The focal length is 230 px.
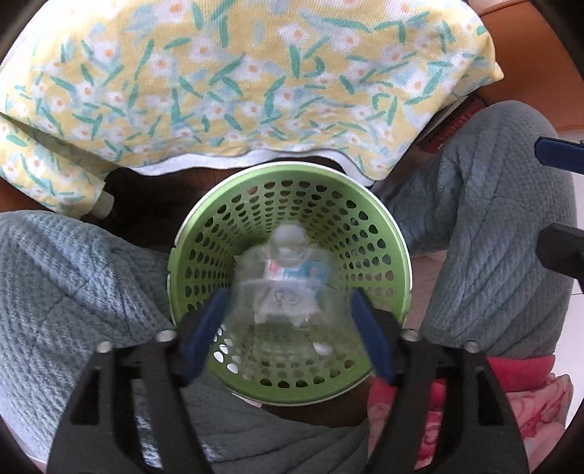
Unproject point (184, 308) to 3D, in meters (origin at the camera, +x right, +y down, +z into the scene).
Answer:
(-0.108, 0.074, 0.210)

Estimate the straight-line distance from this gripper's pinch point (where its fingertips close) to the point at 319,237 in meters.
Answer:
0.28

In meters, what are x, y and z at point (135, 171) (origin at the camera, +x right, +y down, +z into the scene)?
(-0.176, -0.077, 0.208)

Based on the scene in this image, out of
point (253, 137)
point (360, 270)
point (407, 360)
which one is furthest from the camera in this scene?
point (360, 270)

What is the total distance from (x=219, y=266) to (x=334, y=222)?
194 millimetres

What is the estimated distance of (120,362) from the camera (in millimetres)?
59

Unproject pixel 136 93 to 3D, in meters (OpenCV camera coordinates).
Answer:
(-0.105, -0.100, 0.105)

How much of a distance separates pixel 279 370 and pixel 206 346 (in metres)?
0.22

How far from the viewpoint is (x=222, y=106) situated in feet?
0.47

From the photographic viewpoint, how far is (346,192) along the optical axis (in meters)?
0.25

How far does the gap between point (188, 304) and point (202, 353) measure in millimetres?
164

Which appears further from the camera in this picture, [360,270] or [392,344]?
[360,270]

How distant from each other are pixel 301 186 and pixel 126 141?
202 mm

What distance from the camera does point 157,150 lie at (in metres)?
0.18

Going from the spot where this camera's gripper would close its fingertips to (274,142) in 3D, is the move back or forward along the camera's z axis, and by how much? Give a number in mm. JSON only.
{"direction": "forward", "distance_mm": 72}

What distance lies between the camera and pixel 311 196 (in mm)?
290

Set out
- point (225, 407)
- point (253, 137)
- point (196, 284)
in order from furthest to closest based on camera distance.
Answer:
point (196, 284) > point (253, 137) > point (225, 407)

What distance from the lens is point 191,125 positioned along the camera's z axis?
15.9 cm

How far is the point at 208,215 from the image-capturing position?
230 millimetres

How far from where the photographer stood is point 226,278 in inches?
15.62

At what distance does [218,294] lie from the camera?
0.11m

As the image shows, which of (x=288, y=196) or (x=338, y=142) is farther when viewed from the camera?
(x=288, y=196)

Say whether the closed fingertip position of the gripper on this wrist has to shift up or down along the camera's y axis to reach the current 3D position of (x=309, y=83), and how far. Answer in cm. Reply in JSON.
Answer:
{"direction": "up", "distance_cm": 14.3}

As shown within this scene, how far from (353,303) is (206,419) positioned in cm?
11.2

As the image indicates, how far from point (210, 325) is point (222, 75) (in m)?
0.15

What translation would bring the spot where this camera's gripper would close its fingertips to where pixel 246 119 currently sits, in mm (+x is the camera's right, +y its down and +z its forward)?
(-34, -132, 35)

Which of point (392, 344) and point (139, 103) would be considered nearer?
point (392, 344)
